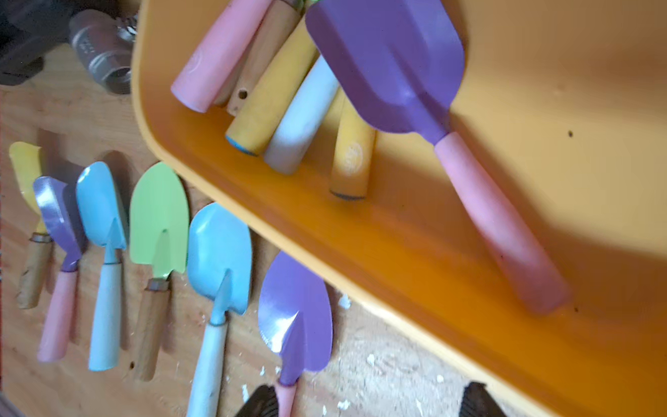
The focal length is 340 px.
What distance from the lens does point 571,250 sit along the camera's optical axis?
0.172 metres

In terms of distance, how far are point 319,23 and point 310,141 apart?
7.4 centimetres

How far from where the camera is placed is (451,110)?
200 mm

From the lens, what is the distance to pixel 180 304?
13.85 inches

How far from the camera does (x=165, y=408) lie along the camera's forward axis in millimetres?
380

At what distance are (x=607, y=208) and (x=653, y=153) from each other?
3.1 centimetres

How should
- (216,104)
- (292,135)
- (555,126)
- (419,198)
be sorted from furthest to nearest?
(216,104) > (292,135) > (419,198) > (555,126)

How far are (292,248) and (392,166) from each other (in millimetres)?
86

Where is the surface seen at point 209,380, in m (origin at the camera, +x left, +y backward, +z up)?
(0.107, -0.311, -0.141)

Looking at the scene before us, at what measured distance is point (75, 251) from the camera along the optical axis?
1.409 feet

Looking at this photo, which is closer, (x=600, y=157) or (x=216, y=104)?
(x=600, y=157)

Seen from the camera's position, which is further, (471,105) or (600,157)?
(471,105)

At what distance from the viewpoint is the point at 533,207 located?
180 millimetres

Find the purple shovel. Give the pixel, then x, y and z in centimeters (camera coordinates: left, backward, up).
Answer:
(389, 49), at (-3.3, -19.2, 8.5)

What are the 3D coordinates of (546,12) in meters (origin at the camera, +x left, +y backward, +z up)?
(-0.114, -0.170, 0.098)

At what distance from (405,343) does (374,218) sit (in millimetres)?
82

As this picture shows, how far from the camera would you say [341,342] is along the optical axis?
0.837 feet

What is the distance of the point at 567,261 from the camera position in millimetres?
174
